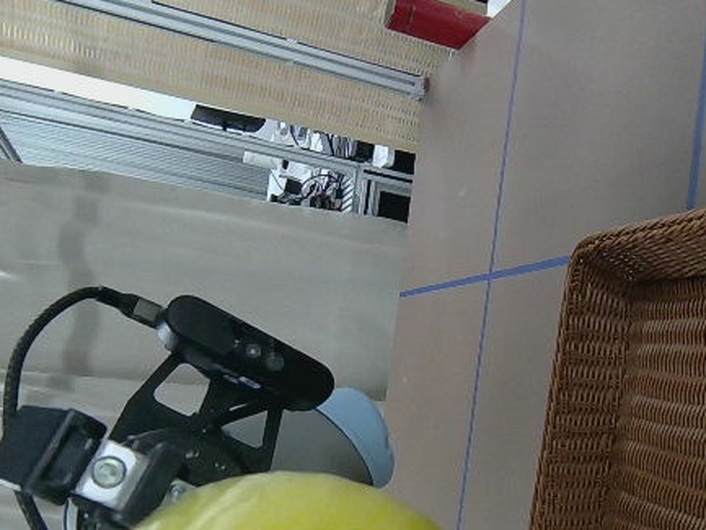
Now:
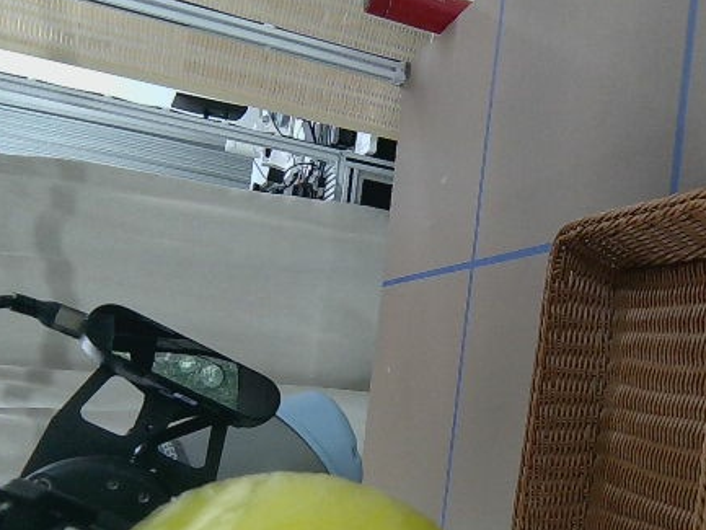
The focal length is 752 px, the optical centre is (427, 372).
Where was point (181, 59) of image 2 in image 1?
[204, 73]
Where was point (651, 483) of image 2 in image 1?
[666, 492]
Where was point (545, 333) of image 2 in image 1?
[563, 344]
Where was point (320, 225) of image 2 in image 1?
[336, 236]
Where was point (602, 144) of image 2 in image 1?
[619, 159]
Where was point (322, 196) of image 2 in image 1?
[339, 208]
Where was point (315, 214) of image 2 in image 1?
[332, 225]
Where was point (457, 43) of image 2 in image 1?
[476, 58]
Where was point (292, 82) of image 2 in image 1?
[312, 95]
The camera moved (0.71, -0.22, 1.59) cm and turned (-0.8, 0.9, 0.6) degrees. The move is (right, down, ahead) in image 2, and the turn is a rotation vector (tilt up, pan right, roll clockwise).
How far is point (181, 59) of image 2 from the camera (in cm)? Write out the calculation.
Same point in image 1: (204, 73)
Lens distortion: small
Corrected for the turn = (204, 73) rotated by (0.8, -0.9, -0.6) degrees = (187, 62)
Disparity in x = 187 - 181 = 6 px, too small to triangulate
Estimated depth ≈ 178.7 cm
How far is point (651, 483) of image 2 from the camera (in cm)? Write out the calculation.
Same point in image 1: (666, 492)
Lens distortion: small
Corrected for the turn = (666, 492) rotated by (0.8, -0.9, -0.6) degrees = (654, 478)
Disparity in y = 478 - 483 = -5 px, too small to triangulate
Estimated depth ≈ 63.2 cm
